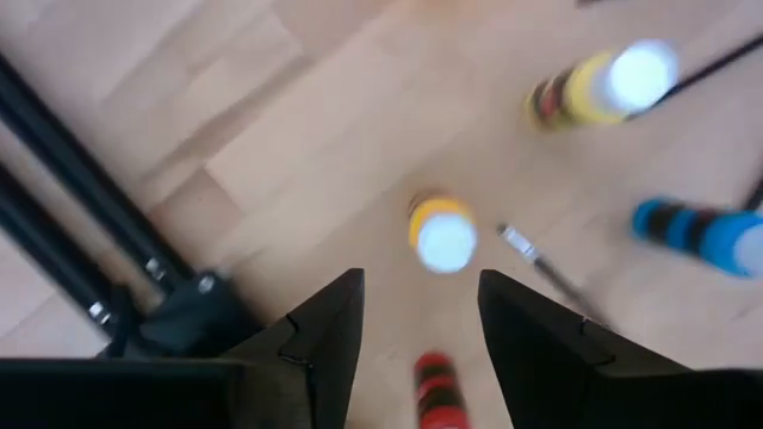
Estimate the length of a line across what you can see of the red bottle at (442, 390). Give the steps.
True size: about 2.8 cm
Endpoints: (416, 392), (459, 389)
Apparent size = sqrt((459 - 416)^2 + (392 - 389)^2) = 43 px
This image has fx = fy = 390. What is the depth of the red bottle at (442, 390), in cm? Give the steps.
Distance from the camera = focal length * true size / apparent size = 390 * 2.8 / 43 = 25.4 cm
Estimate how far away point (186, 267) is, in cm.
27.8
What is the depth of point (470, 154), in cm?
26.6
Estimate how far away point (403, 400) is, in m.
0.300
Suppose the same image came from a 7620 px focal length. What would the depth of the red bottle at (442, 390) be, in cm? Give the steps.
Distance from the camera = focal length * true size / apparent size = 7620 * 2.8 / 43 = 496.2 cm
